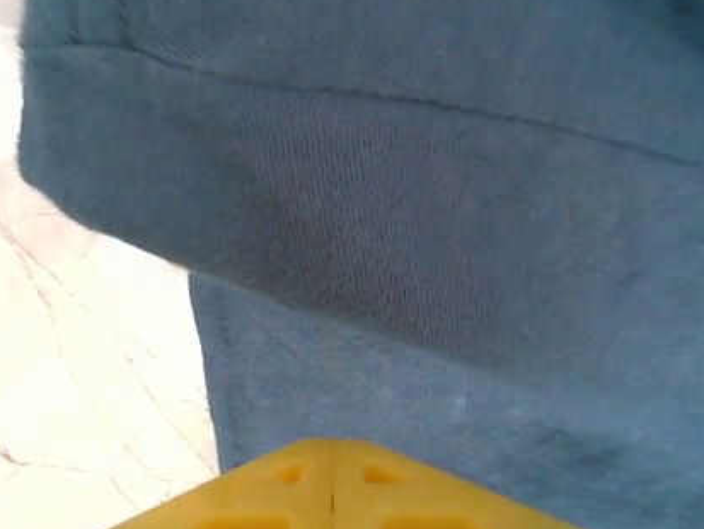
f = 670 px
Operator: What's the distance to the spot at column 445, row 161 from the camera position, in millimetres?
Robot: Looks like 102 mm.
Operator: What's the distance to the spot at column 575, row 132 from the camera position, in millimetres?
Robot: Looks like 103 mm.
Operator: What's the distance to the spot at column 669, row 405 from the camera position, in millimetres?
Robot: Looks like 122 mm.
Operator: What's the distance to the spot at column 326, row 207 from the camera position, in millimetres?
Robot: Looks like 96 mm.
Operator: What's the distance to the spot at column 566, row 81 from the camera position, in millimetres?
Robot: Looks like 100 mm.
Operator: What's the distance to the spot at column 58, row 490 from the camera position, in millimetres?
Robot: Looks like 132 mm.
